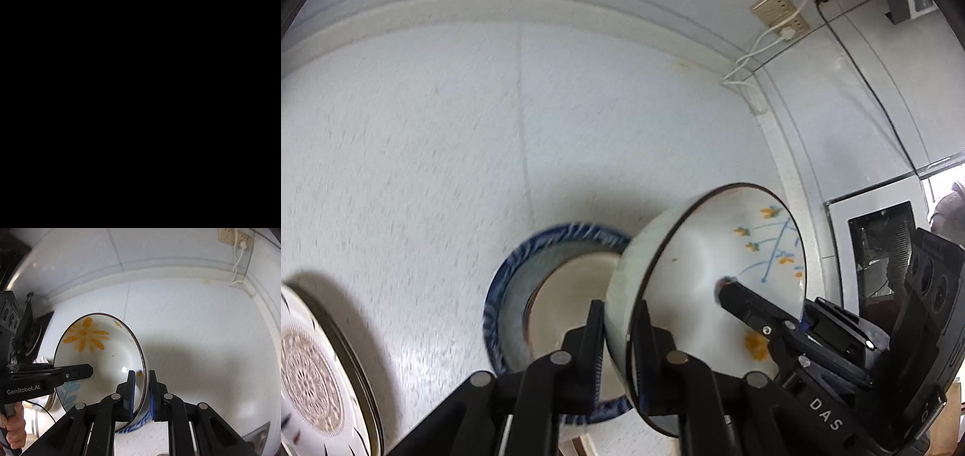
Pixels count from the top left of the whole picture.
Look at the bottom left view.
Along the camera's viewing axis, the spot at pixel (82, 428) is 5.0 cm out.
In this image, the depth of the spot at pixel (177, 356) is roughly 26.4 cm.
Going straight from the spot at pixel (177, 356) to the spot at pixel (221, 346) covers 12.2 cm.
